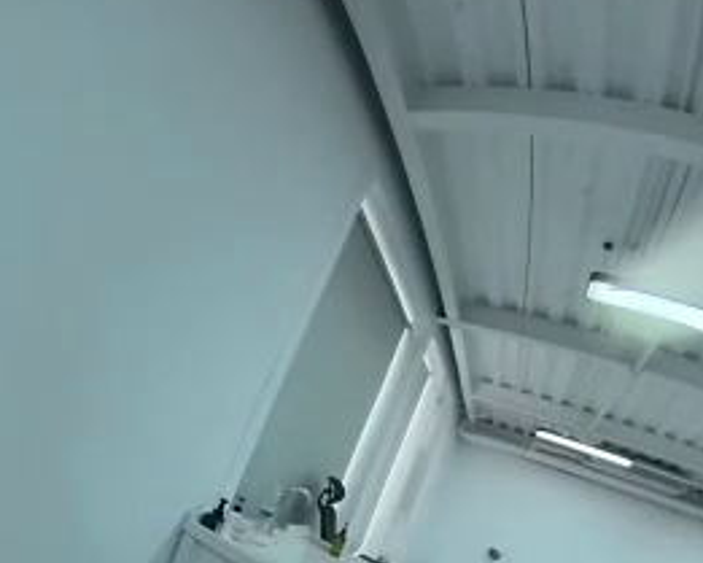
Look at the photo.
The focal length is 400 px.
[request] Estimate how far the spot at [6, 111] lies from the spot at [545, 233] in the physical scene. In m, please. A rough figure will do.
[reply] 2.5 metres
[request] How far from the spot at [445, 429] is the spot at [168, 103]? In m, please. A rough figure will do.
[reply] 4.3 metres
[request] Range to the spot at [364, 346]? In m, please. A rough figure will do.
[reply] 2.6 metres
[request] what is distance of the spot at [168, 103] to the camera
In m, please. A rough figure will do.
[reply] 1.0 metres
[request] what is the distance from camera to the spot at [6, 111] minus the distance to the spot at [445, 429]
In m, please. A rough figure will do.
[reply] -3.8 metres
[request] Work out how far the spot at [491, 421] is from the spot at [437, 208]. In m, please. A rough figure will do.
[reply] 3.2 metres
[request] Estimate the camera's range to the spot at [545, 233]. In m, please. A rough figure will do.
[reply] 2.4 metres
